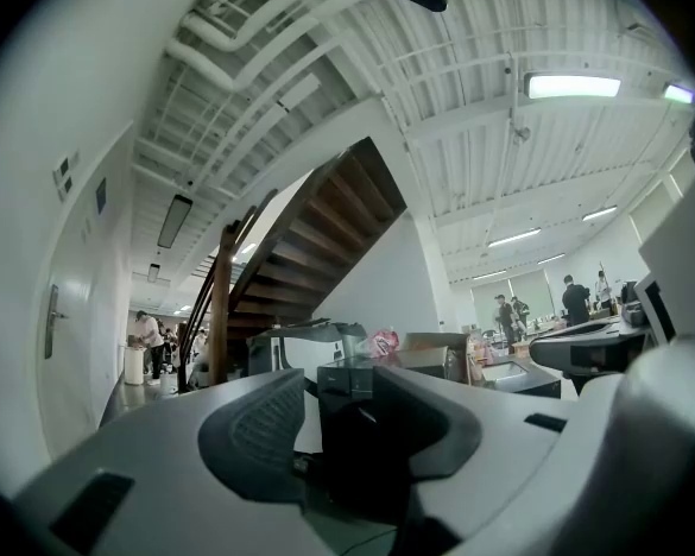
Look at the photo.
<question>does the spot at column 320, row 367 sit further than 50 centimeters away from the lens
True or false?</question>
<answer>True</answer>
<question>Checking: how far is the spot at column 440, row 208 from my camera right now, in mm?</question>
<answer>2623 millimeters</answer>
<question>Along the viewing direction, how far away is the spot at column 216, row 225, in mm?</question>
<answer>2179 millimeters</answer>
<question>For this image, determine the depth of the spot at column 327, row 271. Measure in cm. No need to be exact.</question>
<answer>233 centimeters</answer>
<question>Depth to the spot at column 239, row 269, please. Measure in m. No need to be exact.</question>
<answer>1.99 meters</answer>
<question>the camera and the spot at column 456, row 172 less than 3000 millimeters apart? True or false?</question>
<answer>True</answer>
